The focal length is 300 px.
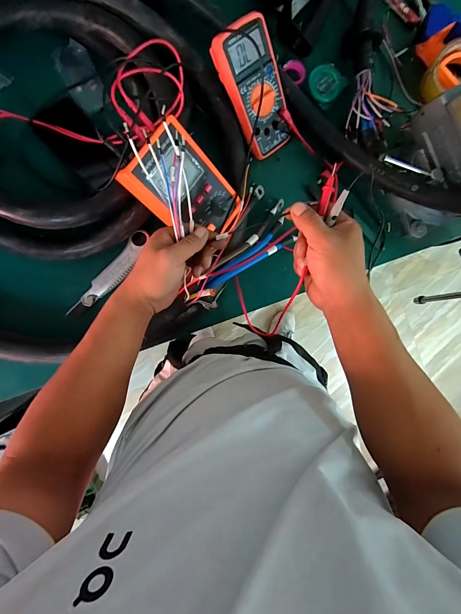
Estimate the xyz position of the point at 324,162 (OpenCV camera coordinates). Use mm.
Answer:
(166, -253, 518)

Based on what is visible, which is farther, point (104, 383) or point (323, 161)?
point (323, 161)

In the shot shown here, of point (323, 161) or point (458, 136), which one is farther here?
point (323, 161)

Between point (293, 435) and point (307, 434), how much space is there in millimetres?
19

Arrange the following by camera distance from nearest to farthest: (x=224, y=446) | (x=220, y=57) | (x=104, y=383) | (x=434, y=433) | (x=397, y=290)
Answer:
(x=224, y=446) < (x=434, y=433) < (x=104, y=383) < (x=220, y=57) < (x=397, y=290)

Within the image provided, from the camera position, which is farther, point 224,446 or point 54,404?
point 54,404

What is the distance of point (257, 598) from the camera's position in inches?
5.85

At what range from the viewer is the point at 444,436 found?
0.892ft

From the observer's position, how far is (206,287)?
453mm

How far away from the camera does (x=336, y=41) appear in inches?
20.09

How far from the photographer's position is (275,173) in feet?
1.72

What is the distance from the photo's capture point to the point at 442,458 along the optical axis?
0.27 metres

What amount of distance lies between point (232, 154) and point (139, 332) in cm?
32.4

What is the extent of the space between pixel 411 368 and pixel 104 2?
626 millimetres

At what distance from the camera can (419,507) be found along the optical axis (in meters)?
0.29

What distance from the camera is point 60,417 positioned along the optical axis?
0.29 m

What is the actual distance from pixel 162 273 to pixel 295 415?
20.9 cm

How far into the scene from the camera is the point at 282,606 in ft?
0.48

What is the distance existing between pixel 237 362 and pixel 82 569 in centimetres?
24.4

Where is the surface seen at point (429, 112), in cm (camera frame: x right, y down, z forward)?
(30.2, -29.6, 44.8)

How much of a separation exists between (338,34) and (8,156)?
0.58 metres

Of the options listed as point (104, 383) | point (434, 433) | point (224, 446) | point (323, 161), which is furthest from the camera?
point (323, 161)

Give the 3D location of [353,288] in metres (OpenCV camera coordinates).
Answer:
(0.124, -0.019, 0.297)
